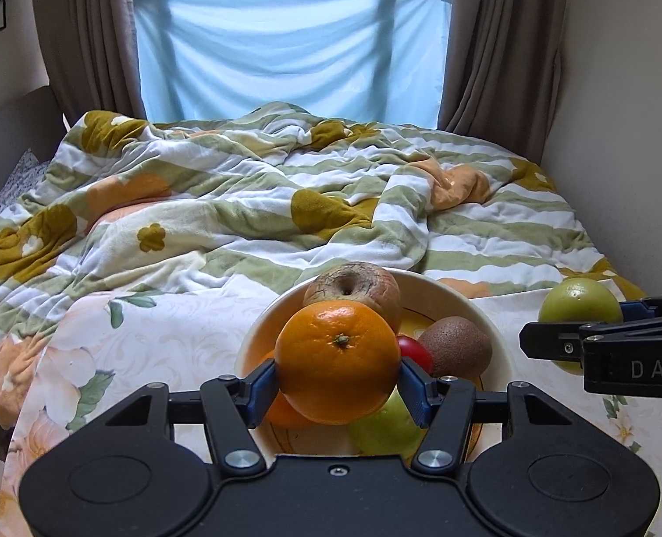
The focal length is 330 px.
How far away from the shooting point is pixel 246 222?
63.9 centimetres

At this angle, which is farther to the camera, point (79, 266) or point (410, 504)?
point (79, 266)

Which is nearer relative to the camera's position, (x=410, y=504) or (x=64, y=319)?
(x=410, y=504)

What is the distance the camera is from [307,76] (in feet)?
3.912

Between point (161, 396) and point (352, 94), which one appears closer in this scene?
point (161, 396)

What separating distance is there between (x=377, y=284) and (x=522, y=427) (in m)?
0.154

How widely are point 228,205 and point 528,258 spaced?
0.633m

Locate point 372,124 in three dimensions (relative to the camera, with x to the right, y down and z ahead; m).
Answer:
(0.140, -0.496, 1.041)

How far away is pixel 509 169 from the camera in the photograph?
33.70 inches

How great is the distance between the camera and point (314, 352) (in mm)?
120

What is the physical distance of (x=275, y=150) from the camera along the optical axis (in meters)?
0.894

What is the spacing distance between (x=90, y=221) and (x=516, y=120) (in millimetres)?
1514

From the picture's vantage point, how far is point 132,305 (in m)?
0.284

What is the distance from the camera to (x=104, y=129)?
75.0cm

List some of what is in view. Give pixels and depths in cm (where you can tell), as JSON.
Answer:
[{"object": "wrinkled brownish apple", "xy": [352, 287], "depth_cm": 21.9}, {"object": "kiwi", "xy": [455, 346], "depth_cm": 20.6}, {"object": "green fruit", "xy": [385, 427], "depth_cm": 16.6}, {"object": "striped flowered duvet", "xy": [251, 204], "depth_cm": 65.4}, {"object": "small red fruit", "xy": [414, 353]}, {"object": "green apple", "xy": [580, 302], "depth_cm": 12.4}]

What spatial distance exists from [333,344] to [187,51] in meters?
1.499

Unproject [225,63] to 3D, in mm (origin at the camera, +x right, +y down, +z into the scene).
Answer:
(-447, -876, 1135)

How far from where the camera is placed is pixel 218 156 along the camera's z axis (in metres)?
0.773
